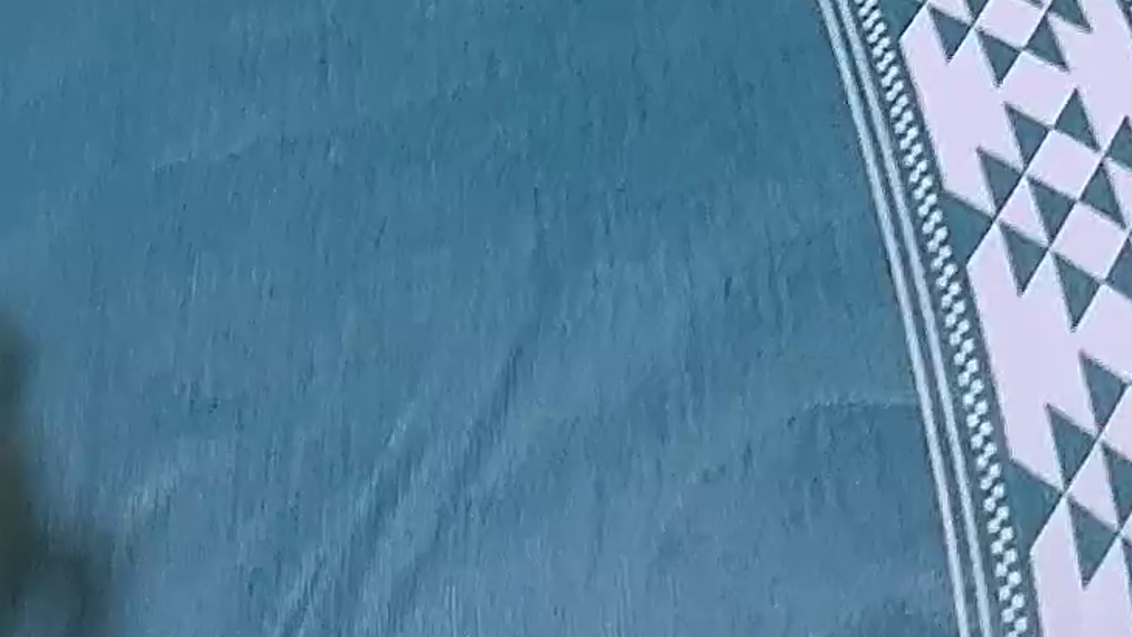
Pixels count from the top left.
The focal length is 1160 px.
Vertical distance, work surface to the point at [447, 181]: 0.000m
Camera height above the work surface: 0.177m
